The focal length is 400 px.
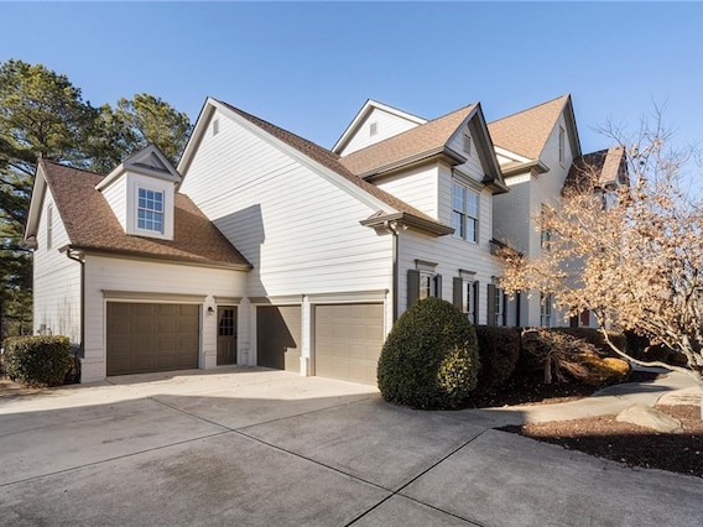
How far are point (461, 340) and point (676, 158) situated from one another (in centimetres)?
537

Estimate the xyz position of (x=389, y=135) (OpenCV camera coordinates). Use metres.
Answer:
(1.62, -5.51, 17.11)

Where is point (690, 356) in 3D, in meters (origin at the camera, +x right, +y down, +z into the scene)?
(6.15, 1.70, 7.28)

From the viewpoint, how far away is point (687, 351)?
23.7 feet

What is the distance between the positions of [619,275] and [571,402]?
10.8 ft

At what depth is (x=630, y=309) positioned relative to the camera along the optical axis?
740cm

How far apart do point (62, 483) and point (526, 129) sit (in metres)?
18.6

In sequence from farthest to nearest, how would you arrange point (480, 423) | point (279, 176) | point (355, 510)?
point (279, 176)
point (480, 423)
point (355, 510)

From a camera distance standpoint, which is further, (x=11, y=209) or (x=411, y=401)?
(x=11, y=209)

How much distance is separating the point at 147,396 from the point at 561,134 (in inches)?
745

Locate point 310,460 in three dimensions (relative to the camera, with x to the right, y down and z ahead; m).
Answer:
(-0.53, 2.52, 5.07)

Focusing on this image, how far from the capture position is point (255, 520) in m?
3.62

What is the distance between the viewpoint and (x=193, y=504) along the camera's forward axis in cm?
391

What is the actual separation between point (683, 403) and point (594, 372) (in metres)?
3.22

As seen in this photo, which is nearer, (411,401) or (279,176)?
(411,401)

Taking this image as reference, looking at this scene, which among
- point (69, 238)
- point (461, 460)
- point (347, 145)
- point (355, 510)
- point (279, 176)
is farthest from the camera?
point (347, 145)

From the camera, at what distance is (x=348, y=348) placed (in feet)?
35.8

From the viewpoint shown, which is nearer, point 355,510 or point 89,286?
point 355,510

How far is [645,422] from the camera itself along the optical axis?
6579mm

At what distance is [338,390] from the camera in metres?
9.65

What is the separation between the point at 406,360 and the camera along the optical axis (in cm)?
816

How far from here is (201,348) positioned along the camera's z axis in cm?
1281

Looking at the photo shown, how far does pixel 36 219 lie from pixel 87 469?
15.1m
